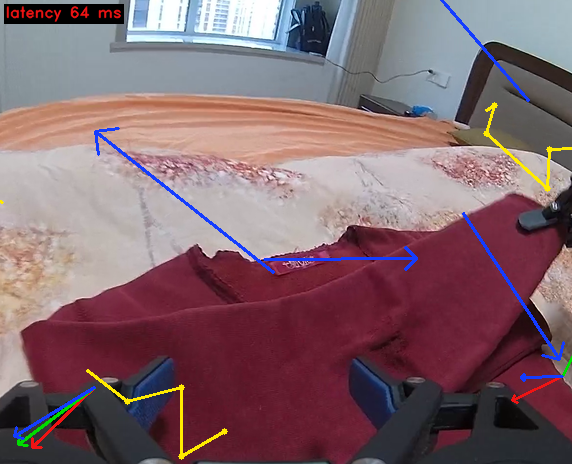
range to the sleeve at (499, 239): 26 centimetres
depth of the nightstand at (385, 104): 225 centimetres
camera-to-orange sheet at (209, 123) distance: 98 centimetres
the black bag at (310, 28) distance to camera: 275 centimetres
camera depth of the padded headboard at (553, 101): 135 centimetres
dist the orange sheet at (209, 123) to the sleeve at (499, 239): 87 centimetres
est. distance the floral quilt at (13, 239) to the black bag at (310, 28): 309 centimetres
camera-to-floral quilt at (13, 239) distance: 24 centimetres
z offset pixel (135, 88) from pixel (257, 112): 99 centimetres
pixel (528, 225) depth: 26 centimetres
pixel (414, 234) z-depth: 39 centimetres
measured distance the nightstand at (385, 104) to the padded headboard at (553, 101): 112 centimetres
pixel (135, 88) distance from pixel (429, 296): 239 centimetres
